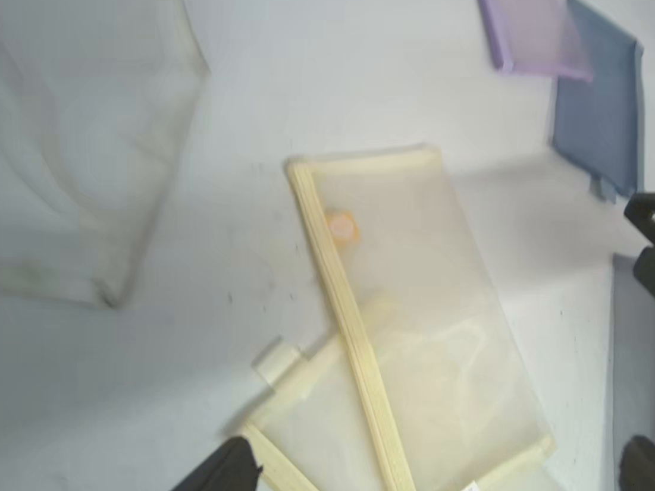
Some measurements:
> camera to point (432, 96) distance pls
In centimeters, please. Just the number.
33.9
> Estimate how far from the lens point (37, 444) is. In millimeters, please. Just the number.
220
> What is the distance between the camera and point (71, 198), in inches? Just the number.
9.6
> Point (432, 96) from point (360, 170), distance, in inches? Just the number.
4.2
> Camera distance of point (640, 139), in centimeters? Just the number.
38.2
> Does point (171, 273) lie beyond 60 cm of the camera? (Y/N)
N
